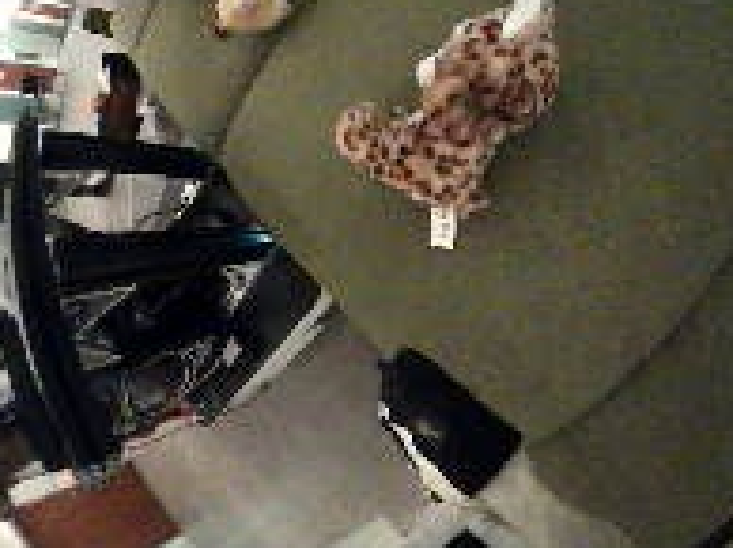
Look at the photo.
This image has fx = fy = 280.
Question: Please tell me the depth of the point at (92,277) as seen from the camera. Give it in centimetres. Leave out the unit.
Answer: 20.8

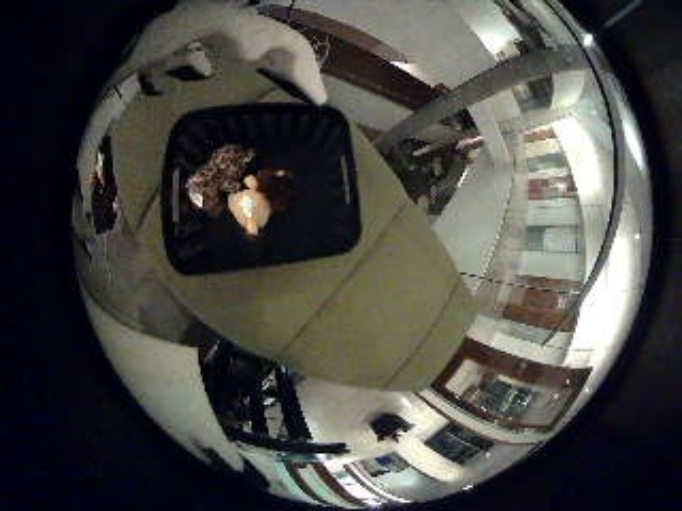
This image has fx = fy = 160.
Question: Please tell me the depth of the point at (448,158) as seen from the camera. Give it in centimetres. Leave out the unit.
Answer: 593.6

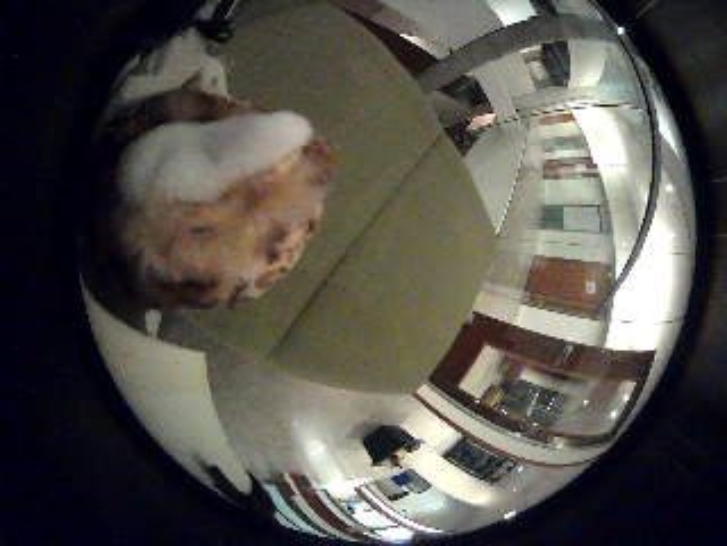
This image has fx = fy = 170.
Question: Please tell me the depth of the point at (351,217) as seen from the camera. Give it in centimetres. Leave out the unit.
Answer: 31.1

